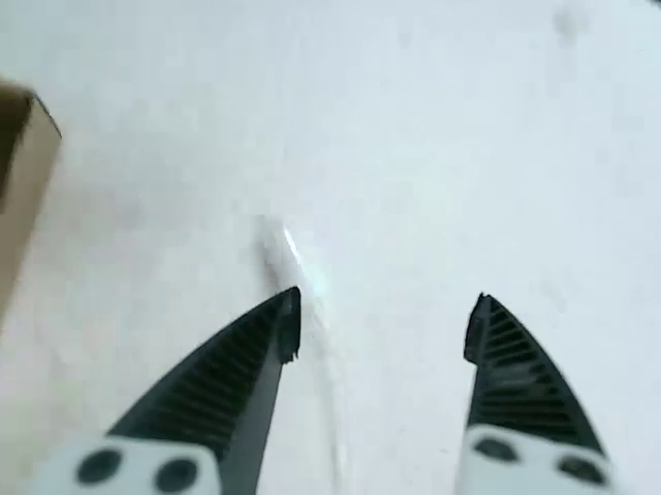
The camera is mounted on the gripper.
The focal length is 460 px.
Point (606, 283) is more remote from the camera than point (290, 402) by 3.0 inches.
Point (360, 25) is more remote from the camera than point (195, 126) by 1.9 inches.
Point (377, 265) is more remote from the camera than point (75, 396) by 2.2 inches.
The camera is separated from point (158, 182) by 9.5 inches.
